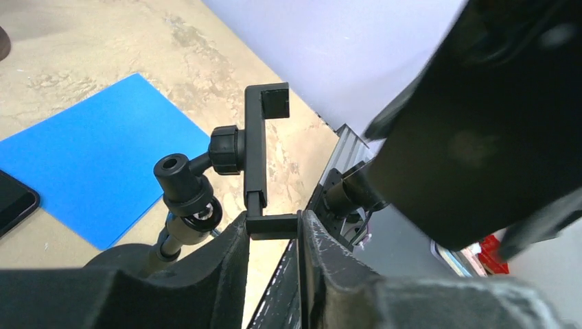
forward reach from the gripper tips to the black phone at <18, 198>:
0.095 m
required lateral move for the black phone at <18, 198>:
left
